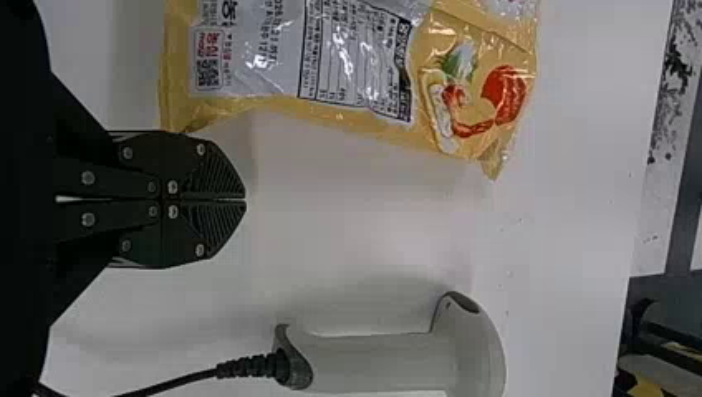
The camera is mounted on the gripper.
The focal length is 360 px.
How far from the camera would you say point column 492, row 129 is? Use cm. 23.2
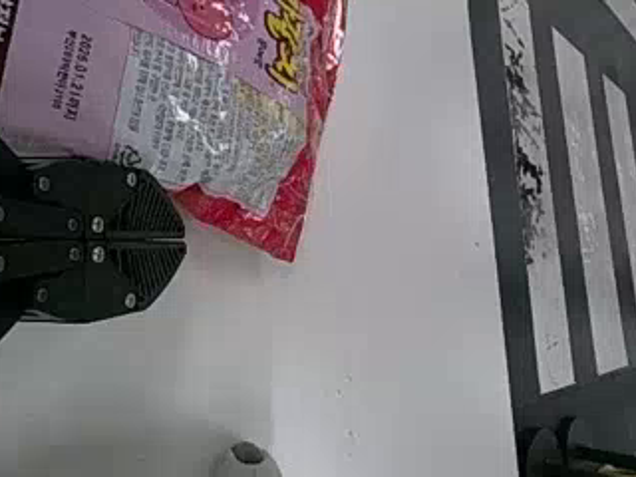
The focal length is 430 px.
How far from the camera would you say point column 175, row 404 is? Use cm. 22.2
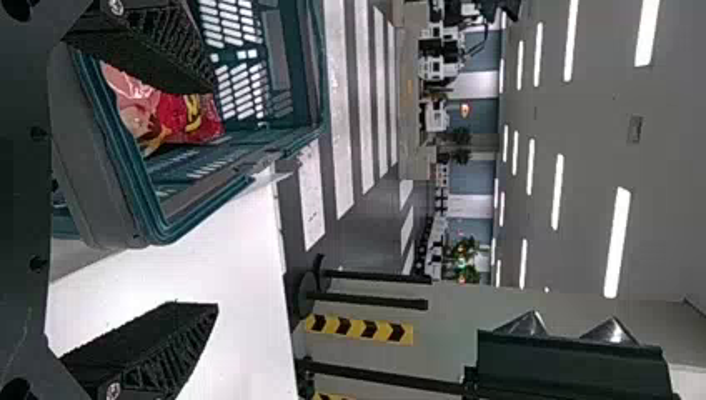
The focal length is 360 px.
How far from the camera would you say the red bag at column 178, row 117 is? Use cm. 33.8
